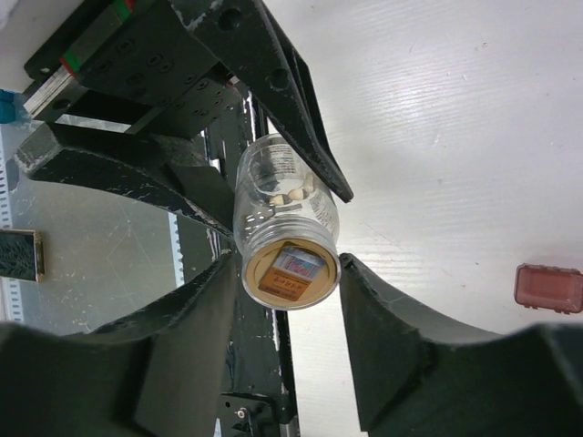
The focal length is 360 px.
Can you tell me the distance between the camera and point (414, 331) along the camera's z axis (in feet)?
0.23

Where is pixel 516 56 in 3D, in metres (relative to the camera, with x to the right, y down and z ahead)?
(0.162, -0.117, 0.254)

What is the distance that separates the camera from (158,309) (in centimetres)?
8.7

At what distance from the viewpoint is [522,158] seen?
0.840 ft

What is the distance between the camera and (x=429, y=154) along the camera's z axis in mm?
284

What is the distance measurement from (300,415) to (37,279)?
0.43 m

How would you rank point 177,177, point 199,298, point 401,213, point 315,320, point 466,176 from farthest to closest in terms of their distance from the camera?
point 315,320
point 401,213
point 466,176
point 177,177
point 199,298

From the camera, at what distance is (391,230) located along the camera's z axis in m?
0.30

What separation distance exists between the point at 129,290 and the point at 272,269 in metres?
0.37

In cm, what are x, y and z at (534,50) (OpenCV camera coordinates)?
(17.2, -12.0, 24.9)

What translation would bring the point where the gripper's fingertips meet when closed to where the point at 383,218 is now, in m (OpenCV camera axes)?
(0.081, -0.018, 0.154)

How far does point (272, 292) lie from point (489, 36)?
254mm

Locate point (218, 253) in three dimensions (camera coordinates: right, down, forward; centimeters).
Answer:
(-7.8, 3.6, 37.8)

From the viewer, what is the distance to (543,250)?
25.4 cm

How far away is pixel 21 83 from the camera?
0.12m

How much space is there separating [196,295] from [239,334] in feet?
0.98

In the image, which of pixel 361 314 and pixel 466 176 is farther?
pixel 466 176

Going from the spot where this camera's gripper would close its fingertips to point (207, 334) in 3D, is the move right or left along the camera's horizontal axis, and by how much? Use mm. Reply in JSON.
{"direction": "left", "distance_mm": 20}

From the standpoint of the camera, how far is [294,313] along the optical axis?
1.141 ft

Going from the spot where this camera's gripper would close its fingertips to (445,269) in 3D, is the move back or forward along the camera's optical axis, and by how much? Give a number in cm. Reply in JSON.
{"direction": "forward", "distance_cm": 13.5}

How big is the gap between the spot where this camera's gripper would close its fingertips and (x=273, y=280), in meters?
0.01

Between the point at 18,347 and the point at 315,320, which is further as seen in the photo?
the point at 315,320

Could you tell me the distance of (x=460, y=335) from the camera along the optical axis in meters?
0.07

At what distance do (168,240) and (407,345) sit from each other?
38.2 cm

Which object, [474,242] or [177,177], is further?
[474,242]

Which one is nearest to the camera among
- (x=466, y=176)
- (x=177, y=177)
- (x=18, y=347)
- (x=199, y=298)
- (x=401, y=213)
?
(x=18, y=347)

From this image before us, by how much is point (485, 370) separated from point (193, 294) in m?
0.07
